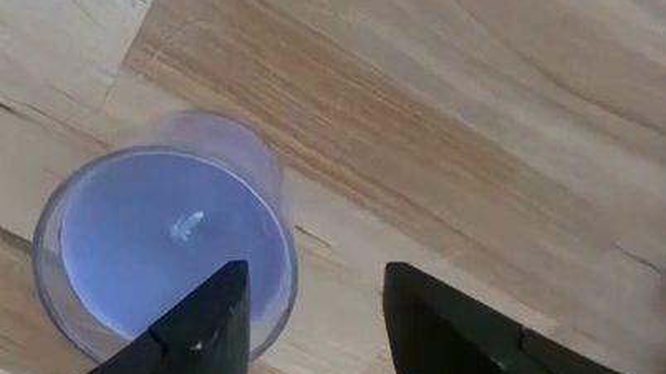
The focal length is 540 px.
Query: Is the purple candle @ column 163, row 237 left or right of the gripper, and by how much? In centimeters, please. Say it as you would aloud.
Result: four centimetres left
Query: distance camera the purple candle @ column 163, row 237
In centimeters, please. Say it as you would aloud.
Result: twelve centimetres
